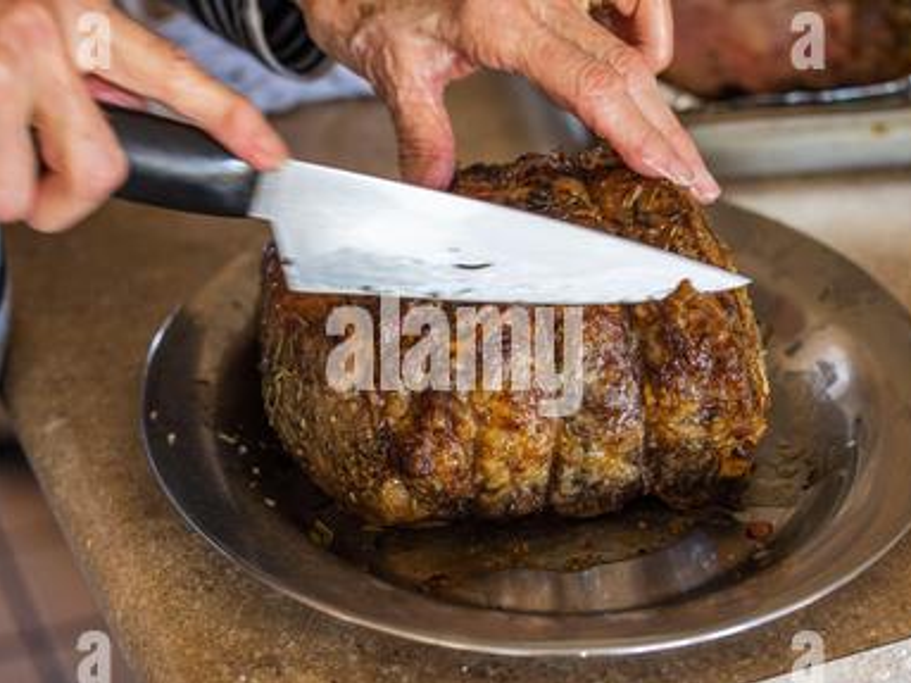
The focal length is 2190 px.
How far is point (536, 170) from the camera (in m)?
0.91
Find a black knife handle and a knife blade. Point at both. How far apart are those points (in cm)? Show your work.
Black knife handle: pixel (179, 167), depth ~ 80.8 cm
Knife blade: pixel (398, 232), depth ~ 83.6 cm
Difference in the image plane ~ 8.3 cm
Depth difference = 83.6 - 80.8 = 2.8 cm
Straight-line distance = sqrt(difference in the image plane**2 + depth difference**2) = sqrt(8.3**2 + 2.8**2) = 8.8 cm
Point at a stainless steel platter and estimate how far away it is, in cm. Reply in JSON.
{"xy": [605, 562], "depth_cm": 85.7}
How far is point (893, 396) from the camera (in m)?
0.91
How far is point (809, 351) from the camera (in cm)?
95.7
